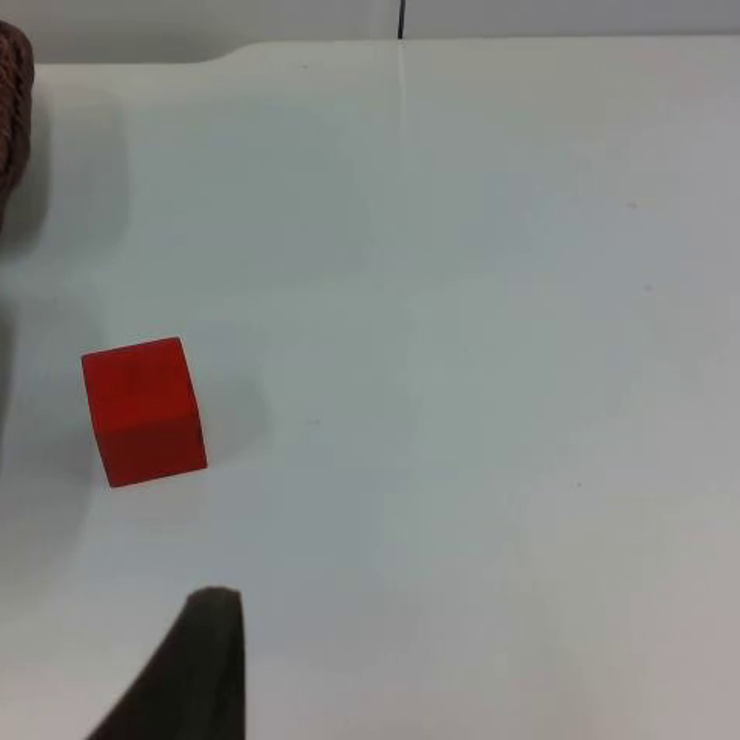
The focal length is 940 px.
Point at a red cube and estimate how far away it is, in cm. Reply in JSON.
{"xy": [139, 386], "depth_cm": 44.2}
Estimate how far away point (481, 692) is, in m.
0.393
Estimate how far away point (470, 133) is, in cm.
64.5
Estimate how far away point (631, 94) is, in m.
0.671
